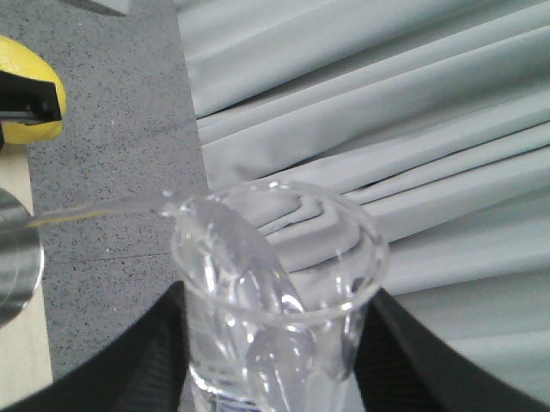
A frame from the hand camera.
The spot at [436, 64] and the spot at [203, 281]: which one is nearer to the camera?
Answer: the spot at [203, 281]
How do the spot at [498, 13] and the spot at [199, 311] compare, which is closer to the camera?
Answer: the spot at [199, 311]
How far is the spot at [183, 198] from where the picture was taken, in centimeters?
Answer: about 56.6cm
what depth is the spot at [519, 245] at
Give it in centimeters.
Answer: about 50.7cm
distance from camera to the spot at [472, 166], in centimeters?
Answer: about 51.8cm
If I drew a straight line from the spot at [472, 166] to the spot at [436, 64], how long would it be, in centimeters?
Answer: about 14.0cm
